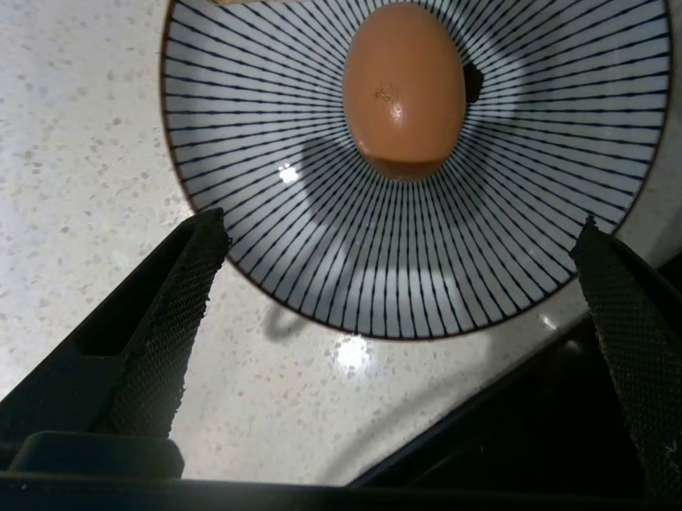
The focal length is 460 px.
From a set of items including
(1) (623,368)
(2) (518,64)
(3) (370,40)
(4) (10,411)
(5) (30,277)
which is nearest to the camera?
(4) (10,411)

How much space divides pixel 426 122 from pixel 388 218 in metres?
0.05

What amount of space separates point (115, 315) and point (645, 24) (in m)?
0.18

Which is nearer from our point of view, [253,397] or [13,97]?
[13,97]

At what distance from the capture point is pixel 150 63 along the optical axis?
185 millimetres

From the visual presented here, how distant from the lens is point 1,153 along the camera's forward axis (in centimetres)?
19.8

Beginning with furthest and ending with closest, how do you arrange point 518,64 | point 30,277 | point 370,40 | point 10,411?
point 30,277 → point 518,64 → point 370,40 → point 10,411

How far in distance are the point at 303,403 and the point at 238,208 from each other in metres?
0.11

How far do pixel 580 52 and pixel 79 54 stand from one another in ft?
0.63

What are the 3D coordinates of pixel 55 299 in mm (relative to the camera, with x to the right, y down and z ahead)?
(-133, 21, 218)

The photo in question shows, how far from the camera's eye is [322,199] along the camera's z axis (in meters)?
0.19

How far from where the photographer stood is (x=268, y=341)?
0.22 meters

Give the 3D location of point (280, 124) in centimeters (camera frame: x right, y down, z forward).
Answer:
(-2.4, -5.1, 18.1)

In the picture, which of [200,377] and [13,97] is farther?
[200,377]

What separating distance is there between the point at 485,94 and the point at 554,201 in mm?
51

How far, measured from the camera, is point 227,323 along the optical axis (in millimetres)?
219

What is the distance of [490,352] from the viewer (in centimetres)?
22.1

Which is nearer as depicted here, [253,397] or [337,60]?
[337,60]

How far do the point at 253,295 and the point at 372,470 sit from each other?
11.4 cm

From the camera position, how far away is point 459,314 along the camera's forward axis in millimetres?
188

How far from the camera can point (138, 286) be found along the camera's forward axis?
0.09 m

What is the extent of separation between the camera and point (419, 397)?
0.23m

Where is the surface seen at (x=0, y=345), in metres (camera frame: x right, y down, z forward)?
(-0.165, 0.044, 0.226)
